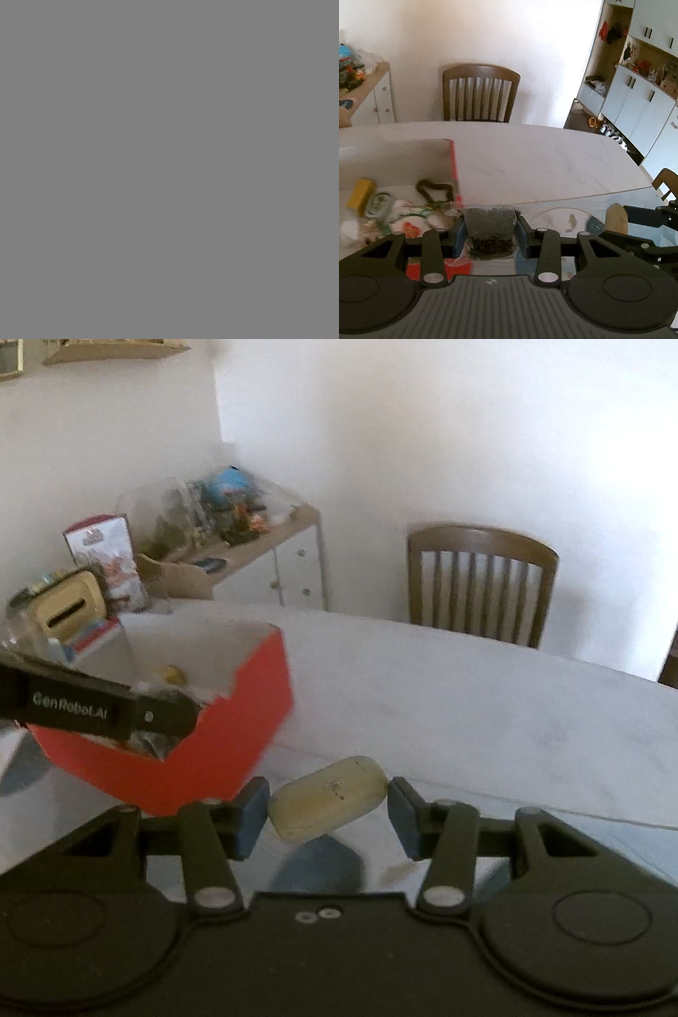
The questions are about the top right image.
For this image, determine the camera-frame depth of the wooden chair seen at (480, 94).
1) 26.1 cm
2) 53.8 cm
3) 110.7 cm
3) 110.7 cm

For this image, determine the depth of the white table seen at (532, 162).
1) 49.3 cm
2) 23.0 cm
1) 49.3 cm

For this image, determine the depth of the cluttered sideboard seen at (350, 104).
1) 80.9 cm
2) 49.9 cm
2) 49.9 cm

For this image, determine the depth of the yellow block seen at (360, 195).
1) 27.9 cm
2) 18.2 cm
1) 27.9 cm

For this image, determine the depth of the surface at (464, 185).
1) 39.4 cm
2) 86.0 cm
1) 39.4 cm

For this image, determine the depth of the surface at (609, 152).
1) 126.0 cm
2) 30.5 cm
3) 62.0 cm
3) 62.0 cm

